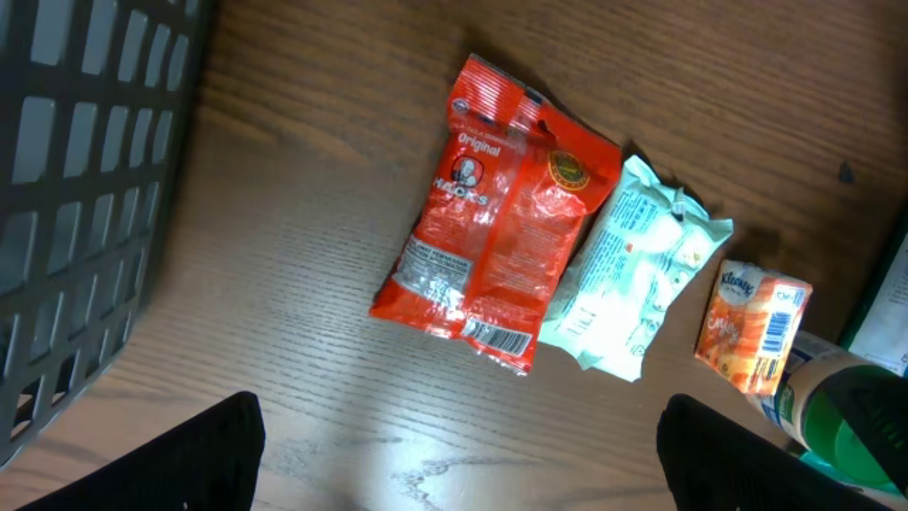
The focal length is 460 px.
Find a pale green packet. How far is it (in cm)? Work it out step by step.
Pixel: (654, 242)
Edges: (575, 356), (682, 192)
Size in pixels = sqrt((682 - 575)^2 + (356 - 192)^2) = 196 px
Real size: about 12.6 cm
Depth = focal length * real size / size in pixels = 460 * 12.6 / 196 = 29.6 cm
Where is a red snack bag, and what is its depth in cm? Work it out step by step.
Pixel: (528, 172)
Edges: (456, 337), (548, 100)
Size in pixels = sqrt((548 - 456)^2 + (337 - 100)^2) = 254 px
Real size: about 15.1 cm
Depth = focal length * real size / size in pixels = 460 * 15.1 / 254 = 27.3 cm
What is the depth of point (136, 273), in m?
0.251
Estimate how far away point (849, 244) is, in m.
0.322
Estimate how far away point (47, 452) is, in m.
0.312
